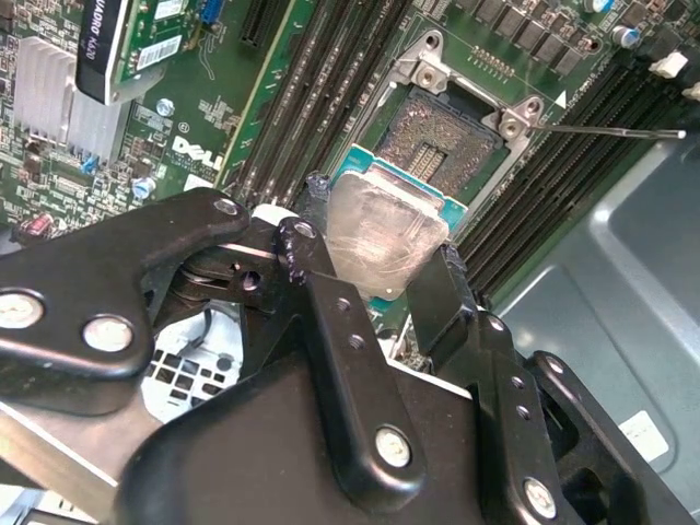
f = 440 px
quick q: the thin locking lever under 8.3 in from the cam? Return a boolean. True
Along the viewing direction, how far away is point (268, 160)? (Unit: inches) 8.3 in
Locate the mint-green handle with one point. Mint-green handle not visible
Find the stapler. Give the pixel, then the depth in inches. Not visible
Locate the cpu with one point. (377, 213)
